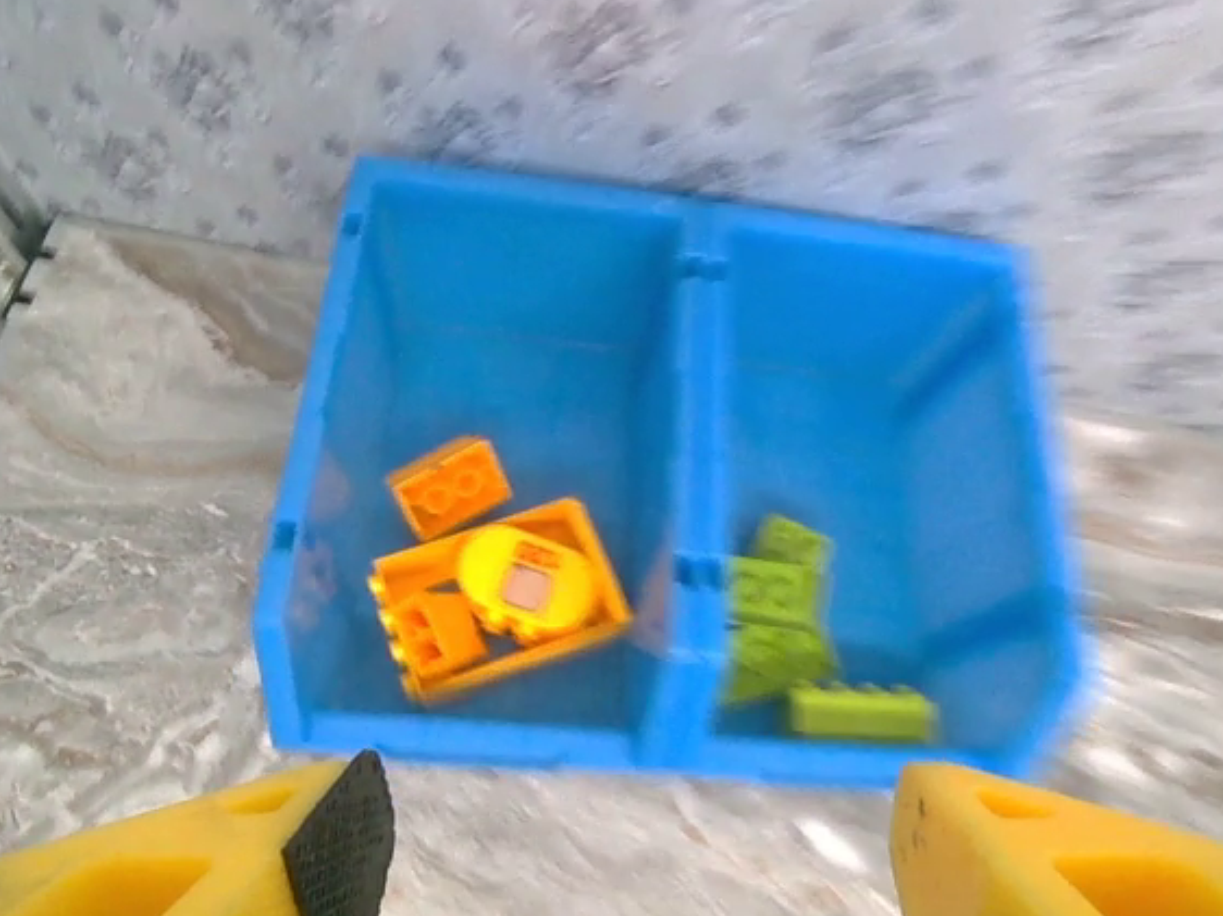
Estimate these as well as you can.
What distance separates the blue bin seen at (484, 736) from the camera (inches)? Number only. 13
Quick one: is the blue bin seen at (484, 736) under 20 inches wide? Yes
